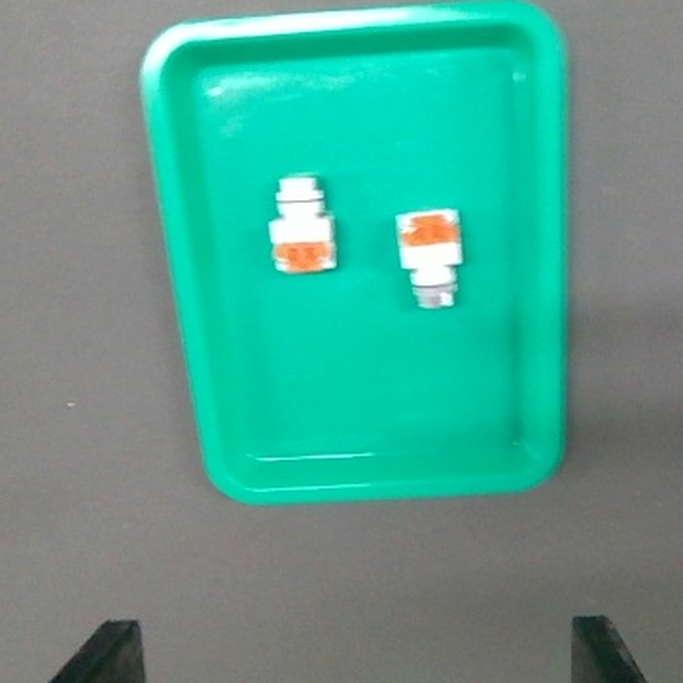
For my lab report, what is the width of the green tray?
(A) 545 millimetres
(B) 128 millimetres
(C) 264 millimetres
C
